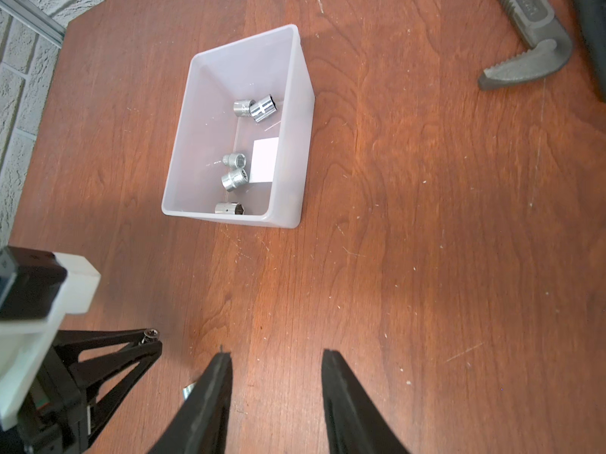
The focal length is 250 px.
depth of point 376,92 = 0.237 metres
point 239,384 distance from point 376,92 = 0.278 metres
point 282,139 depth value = 0.180 metres
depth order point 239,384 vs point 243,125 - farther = point 243,125
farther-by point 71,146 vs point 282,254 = 0.201 metres
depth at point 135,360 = 0.219 metres
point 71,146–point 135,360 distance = 0.446 metres
